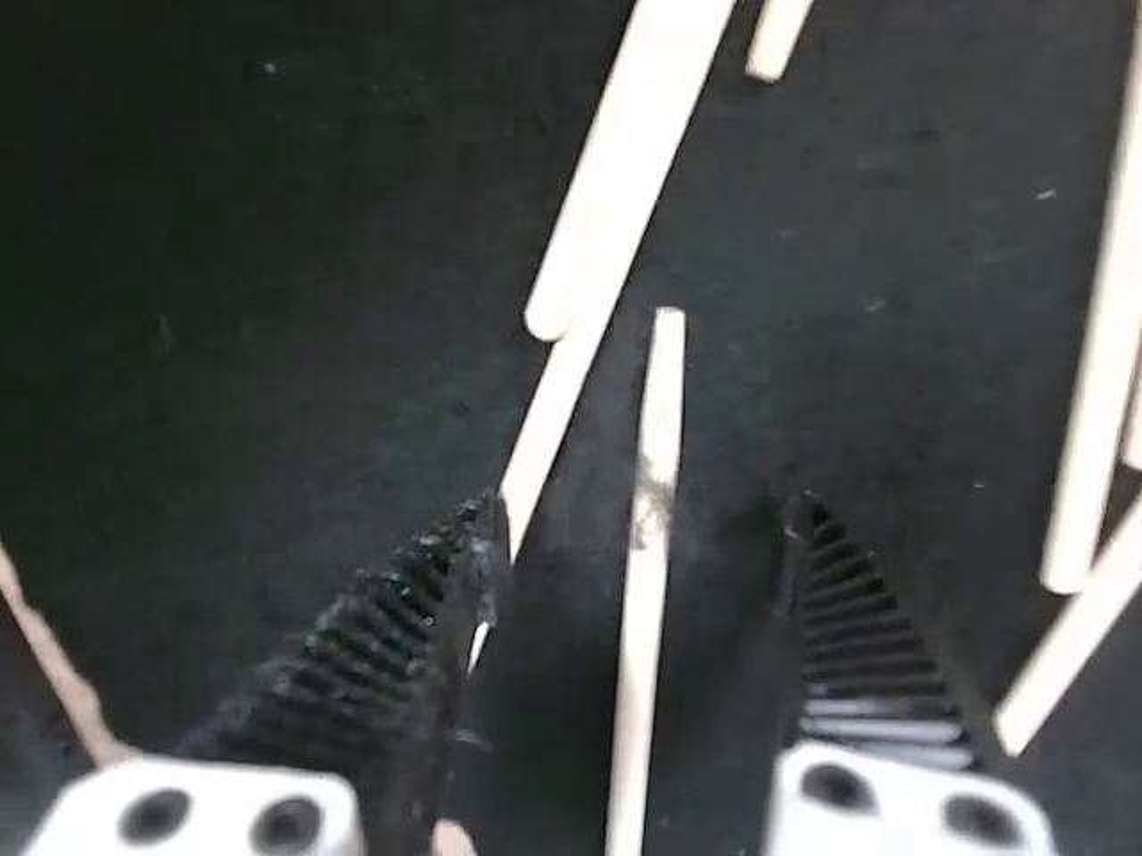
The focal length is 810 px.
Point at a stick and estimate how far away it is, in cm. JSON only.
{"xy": [671, 36], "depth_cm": 10.4}
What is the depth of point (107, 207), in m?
0.11
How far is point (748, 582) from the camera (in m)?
0.13
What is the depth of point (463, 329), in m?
0.12
